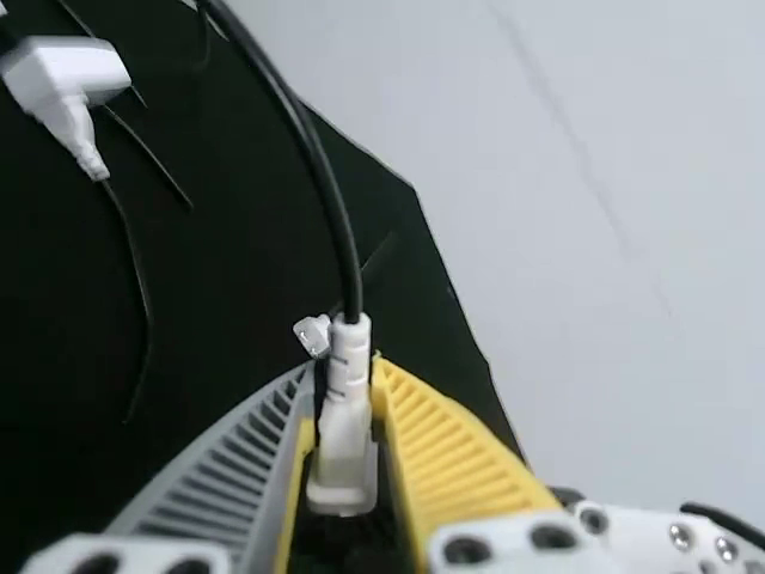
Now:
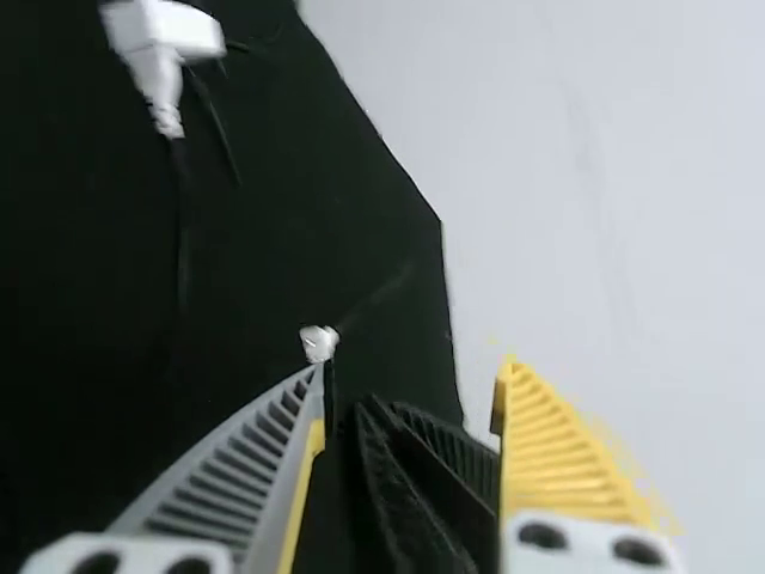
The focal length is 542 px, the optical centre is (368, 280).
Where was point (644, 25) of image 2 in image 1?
out of view
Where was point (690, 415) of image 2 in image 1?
[746, 272]
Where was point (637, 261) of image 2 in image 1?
[652, 129]
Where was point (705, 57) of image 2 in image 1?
out of view
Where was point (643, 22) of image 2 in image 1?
out of view
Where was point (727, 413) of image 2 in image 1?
out of view
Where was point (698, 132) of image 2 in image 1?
out of view
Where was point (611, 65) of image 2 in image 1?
out of view
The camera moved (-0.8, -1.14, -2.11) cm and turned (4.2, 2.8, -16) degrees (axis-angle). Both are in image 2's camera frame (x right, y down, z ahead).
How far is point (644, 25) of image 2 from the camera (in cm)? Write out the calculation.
Match in image 1: out of view, so can't triangulate
Estimated depth: about 69.6 cm
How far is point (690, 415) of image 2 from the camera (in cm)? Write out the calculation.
Match in image 1: (746, 272)
Lens distortion: small
Without the rotation = (746, 272) rotated by (-4.2, -2.8, 16) degrees = (694, 409)
Disparity in y = 409 - 415 = -6 px, too small to triangulate
Estimated depth: about 61.1 cm
